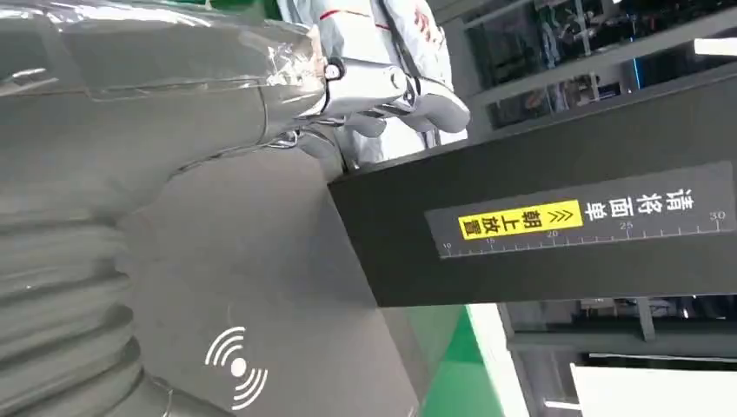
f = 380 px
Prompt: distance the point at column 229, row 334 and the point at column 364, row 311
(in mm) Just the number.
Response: 152

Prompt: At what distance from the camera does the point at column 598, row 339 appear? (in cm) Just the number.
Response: 272.1

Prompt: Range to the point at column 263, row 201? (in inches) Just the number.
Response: 11.4

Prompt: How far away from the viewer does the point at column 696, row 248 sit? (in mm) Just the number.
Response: 235

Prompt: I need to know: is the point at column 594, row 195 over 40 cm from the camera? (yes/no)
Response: no

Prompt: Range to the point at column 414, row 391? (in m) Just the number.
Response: 0.422

